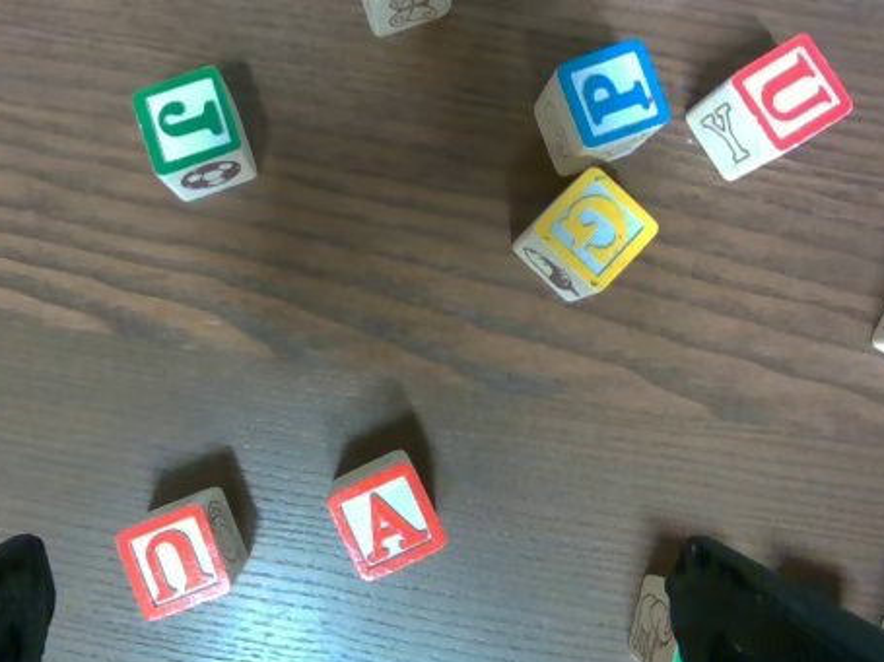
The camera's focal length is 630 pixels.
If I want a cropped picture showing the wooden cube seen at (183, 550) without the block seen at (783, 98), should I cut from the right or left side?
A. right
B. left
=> A
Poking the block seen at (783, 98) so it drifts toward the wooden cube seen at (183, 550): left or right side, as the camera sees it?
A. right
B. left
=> A
